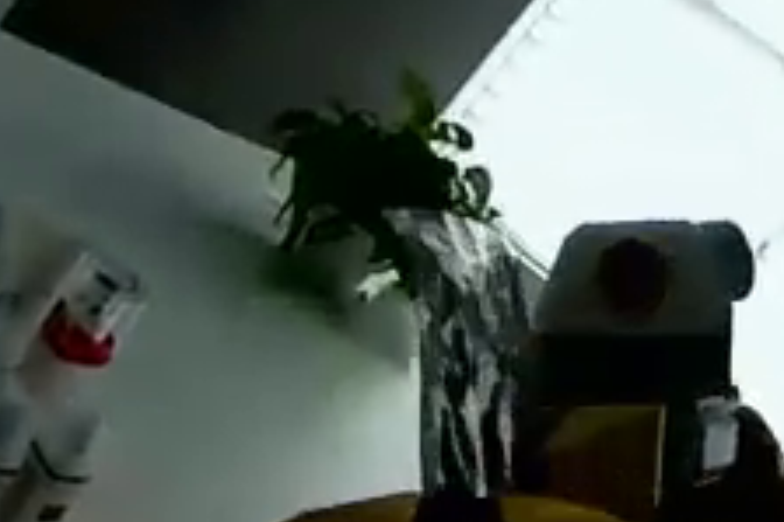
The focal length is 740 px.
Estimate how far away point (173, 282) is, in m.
0.80
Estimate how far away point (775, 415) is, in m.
2.25
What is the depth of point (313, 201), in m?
1.10
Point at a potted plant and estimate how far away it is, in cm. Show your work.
Position in the image: (355, 162)
Opposite edges: (276, 219), (460, 162)
Span in pixels = sqrt((460 - 276)^2 + (219 - 162)^2) = 193 px
Actual span: about 29.6 cm
Distance = focal length * actual span / span in pixels = 740 * 29.6 / 193 = 113.5 cm
